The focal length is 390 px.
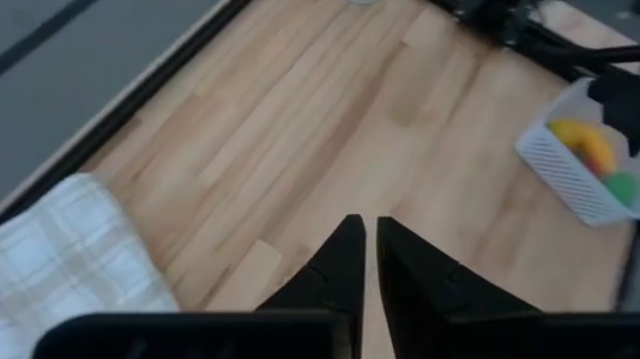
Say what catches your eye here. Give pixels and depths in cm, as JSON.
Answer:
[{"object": "tupperware", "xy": [554, 166], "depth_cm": 56.8}, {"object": "checked cloth", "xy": [46, 263], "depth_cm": 43.6}]

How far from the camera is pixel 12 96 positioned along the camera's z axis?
144.8 centimetres

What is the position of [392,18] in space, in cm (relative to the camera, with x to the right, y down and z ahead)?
(13.2, -29.3, 69.2)

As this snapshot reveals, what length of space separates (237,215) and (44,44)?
1516 millimetres

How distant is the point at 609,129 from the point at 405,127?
342 mm

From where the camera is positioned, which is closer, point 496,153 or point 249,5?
point 496,153

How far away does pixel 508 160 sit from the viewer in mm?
605

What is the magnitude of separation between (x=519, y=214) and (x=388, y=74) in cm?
30.3

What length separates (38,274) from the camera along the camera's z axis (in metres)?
0.434

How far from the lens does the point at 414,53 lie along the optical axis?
0.667m

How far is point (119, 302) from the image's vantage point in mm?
441

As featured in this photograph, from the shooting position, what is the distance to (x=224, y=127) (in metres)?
0.571

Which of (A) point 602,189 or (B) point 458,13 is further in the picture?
(B) point 458,13

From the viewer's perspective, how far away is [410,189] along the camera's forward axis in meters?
0.569

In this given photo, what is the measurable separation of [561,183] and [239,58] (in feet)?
1.765

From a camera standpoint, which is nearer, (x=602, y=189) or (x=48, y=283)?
(x=48, y=283)

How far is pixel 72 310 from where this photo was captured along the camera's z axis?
17.09 inches

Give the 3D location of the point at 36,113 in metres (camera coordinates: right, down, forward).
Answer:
(-1.033, -0.244, 1.437)
